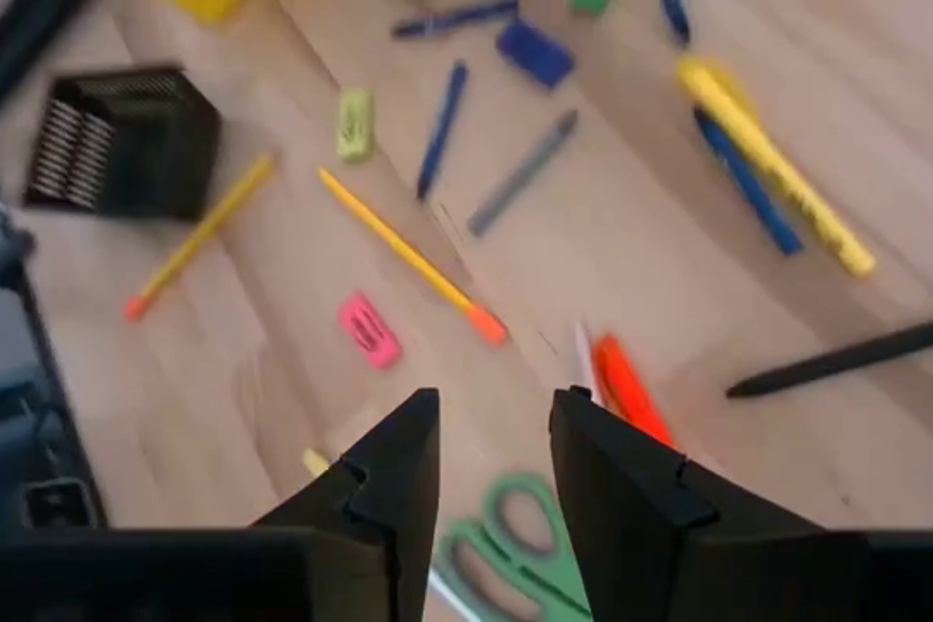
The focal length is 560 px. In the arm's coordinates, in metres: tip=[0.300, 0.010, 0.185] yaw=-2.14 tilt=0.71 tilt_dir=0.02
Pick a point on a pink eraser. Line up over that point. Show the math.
Pink eraser: pixel (367, 332)
Where the gripper would land: (639, 427)
Offset right in the image ≈ -0.154 m
Offset up in the image ≈ 0.058 m
Image right, in the arm's axes = (cos(yaw), sin(yaw)) = (cos(-2.14), sin(-2.14)) = (-0.539, -0.842)
Image up, in the arm's axes = (-sin(yaw), cos(yaw)) = (0.842, -0.539)
Move = offset right × image right + offset up × image up = -0.154 × (-0.539, -0.842) + 0.058 × (0.842, -0.539) = (0.132, 0.098) m
Target = tip + move = (0.300, 0.010) + (0.132, 0.098) = (0.432, 0.108) m
Distance to move = √(0.132² + 0.098²) = 0.164 m
Lined up before the move (within 0.02 m)? 0.164 ≥ 0.02, so no
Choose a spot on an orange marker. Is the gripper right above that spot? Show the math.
Orange marker: pixel (631, 389)
Where the gripper would land: (639, 427)
Offset right in the image ≈ -0.001 m
Offset up in the image ≈ 0.018 m
Image right, in the arm's axes = (cos(yaw), sin(yaw)) = (cos(-2.14), sin(-2.14)) = (-0.539, -0.842)
Image up, in the arm's axes = (-sin(yaw), cos(yaw)) = (0.842, -0.539)
Move = offset right × image right + offset up × image up = -0.001 × (-0.539, -0.842) + 0.018 × (0.842, -0.539) = (0.016, -0.009) m
Target = tip + move = (0.300, 0.010) + (0.016, -0.009) = (0.316, 0.001) m
Distance to move = √(0.016² + (-0.009)²) = 0.018 m
Lined up (within 0.02 m)? 0.018 < 0.02, so yes
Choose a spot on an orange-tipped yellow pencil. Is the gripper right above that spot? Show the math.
Orange-tipped yellow pencil: pixel (412, 256)
Where the gripper would land: (639, 427)
Offset right in the image ≈ -0.122 m
Offset up in the image ≈ 0.102 m
Image right, in the arm's axes = (cos(yaw), sin(yaw)) = (cos(-2.14), sin(-2.14)) = (-0.539, -0.842)
Image up, in the arm's axes = (-sin(yaw), cos(yaw)) = (0.842, -0.539)
Move = offset right × image right + offset up × image up = -0.122 × (-0.539, -0.842) + 0.102 × (0.842, -0.539) = (0.152, 0.048) m
Target = tip + move = (0.300, 0.010) + (0.152, 0.048) = (0.452, 0.058) m
Distance to move = √(0.152² + 0.048²) = 0.159 m
Lined up (within 0.02 m)? 0.159 ≥ 0.02, so no
